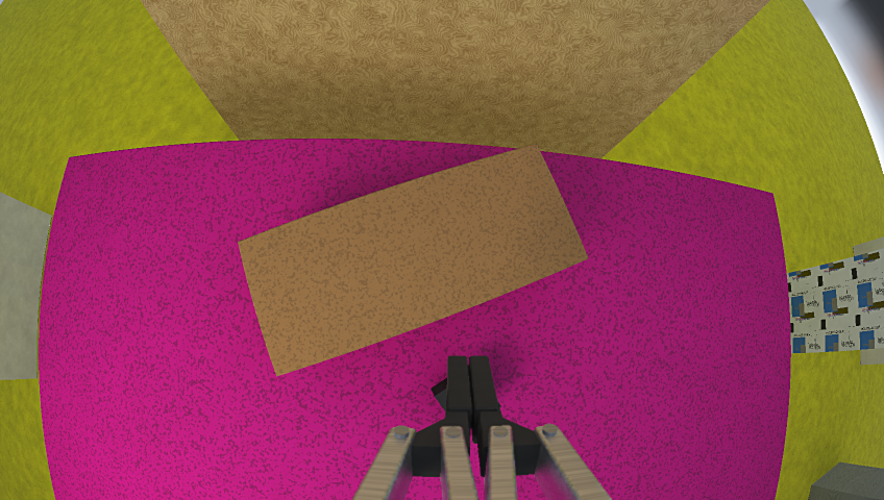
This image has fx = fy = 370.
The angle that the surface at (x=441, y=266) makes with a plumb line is 90°.
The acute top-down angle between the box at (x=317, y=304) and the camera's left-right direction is 21°.
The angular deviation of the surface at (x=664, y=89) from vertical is 0°.
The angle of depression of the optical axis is 76°.
